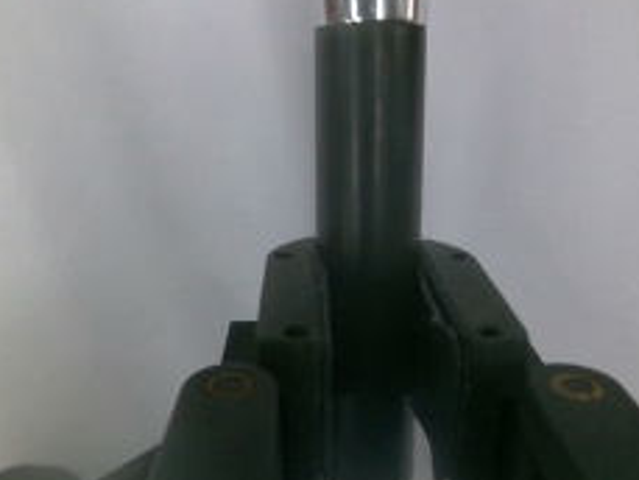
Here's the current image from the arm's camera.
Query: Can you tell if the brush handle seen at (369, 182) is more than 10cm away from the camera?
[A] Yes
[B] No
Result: B
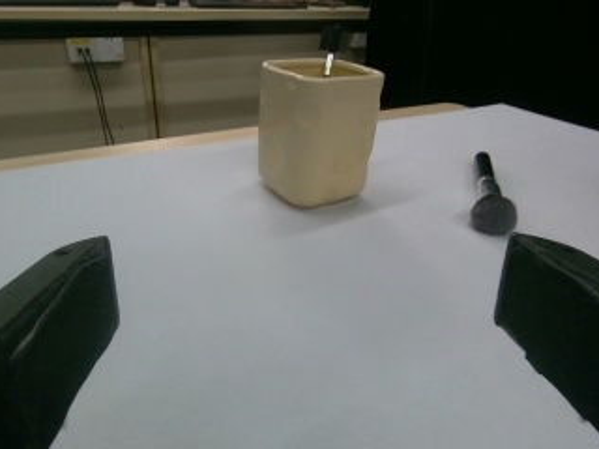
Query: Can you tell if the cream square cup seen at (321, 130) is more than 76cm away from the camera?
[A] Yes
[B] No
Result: B
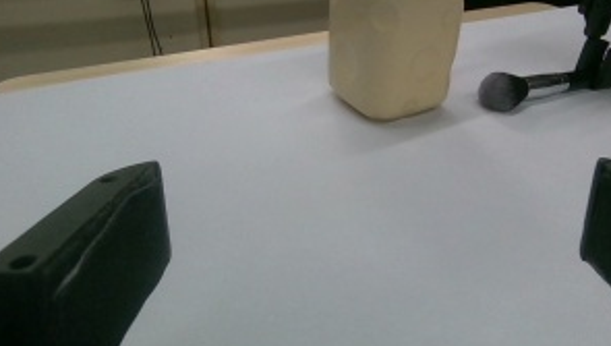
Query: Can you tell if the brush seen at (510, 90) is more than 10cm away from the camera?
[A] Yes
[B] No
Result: A
